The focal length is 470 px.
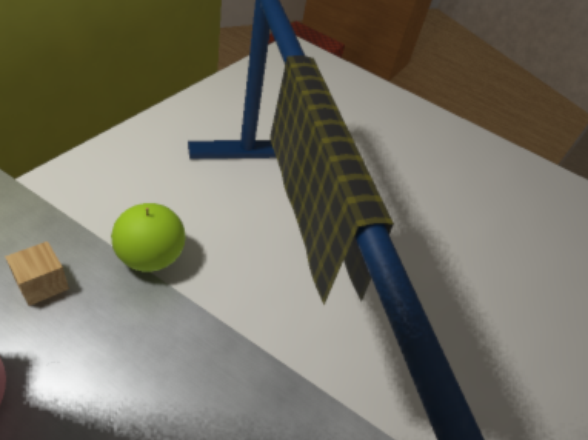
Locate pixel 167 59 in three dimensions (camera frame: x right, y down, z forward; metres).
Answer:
(-0.255, -0.327, 0.982)

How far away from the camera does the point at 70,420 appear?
0.417m

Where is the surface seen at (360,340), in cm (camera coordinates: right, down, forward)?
(7.3, 13.1, 51.0)

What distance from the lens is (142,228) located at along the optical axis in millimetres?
484

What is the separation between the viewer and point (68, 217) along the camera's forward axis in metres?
0.560

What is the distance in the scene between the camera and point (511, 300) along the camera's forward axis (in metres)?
0.581

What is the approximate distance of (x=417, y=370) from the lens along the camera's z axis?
236 millimetres

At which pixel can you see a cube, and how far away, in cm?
[37, 273], 46.5 cm

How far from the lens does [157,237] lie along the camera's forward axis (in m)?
0.486

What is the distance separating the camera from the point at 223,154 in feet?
2.175

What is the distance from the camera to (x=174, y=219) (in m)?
0.507
